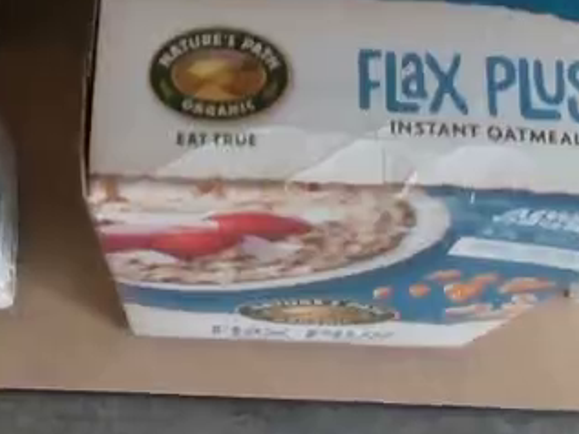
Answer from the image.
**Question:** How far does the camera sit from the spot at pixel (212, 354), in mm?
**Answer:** The scene depth at the spot at pixel (212, 354) is 422 millimeters.

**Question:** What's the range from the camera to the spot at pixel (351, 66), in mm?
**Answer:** The range from the camera to the spot at pixel (351, 66) is 231 millimeters.

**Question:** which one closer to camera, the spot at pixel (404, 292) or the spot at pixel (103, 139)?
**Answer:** Comparing the spot at pixel (404, 292) with the spot at pixel (103, 139), the nearer to the camera is the spot at pixel (103, 139).

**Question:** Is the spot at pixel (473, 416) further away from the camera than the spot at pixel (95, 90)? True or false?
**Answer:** True.

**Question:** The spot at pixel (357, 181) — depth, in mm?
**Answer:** The camera sees the spot at pixel (357, 181) at a depth of 228 millimeters.

